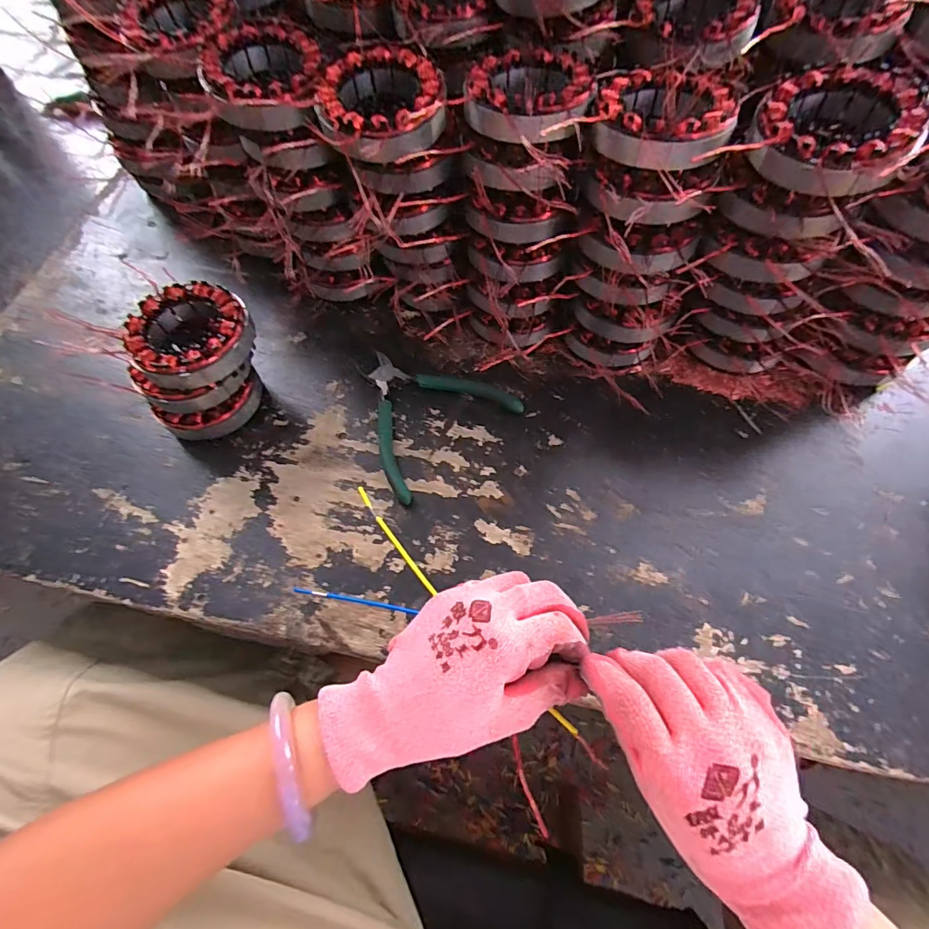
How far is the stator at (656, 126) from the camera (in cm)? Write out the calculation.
Edge pixels: (591, 118), (737, 118)
Physical span parallel to the image plane ≈ 9.3 cm
Span in the image = 737 - 591 = 146 px
Focal length ≈ 470 px
Distance = focal length · physical span / span in the image = 470 · 9.3 / 146 = 29.9 cm
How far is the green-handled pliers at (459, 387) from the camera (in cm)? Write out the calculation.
Edge pixels: (376, 408), (525, 408)
Physical span parallel to the image plane ≈ 13.1 cm
Span in the image = 525 - 376 = 149 px
Distance = focal length · physical span / span in the image = 470 · 13.1 / 149 = 41.3 cm
